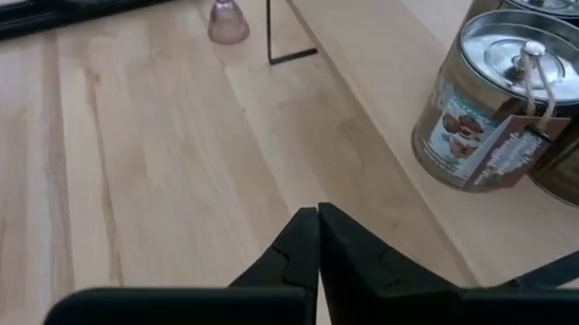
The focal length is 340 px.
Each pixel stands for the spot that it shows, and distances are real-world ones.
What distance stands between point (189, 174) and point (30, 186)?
19.4 cm

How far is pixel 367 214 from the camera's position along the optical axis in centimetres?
38.5

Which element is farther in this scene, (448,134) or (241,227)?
(241,227)

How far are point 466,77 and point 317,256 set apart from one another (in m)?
0.166

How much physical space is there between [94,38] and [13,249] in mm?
366

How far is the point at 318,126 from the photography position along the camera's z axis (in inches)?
17.93

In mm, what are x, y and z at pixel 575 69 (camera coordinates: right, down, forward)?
(158, -52, 189)

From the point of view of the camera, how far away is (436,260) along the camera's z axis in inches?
14.04

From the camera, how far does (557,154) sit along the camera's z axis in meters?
0.217

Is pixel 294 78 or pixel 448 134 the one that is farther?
pixel 294 78

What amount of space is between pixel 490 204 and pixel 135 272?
32.9 centimetres

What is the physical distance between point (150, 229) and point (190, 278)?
0.075 meters

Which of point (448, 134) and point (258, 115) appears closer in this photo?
point (448, 134)

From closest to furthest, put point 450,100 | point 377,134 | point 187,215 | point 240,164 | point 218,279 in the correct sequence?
point 450,100, point 377,134, point 218,279, point 187,215, point 240,164

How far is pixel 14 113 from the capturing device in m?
0.470

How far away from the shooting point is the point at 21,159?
1.397 ft

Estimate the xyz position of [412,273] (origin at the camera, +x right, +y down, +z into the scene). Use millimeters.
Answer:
(22, 20, 62)

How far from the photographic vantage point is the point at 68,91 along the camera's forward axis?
494mm

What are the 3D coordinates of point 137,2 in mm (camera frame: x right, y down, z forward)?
(-274, -289, 601)

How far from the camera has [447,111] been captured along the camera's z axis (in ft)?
0.688

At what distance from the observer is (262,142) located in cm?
44.0

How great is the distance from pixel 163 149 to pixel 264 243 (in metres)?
0.184

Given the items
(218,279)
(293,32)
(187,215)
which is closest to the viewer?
(218,279)
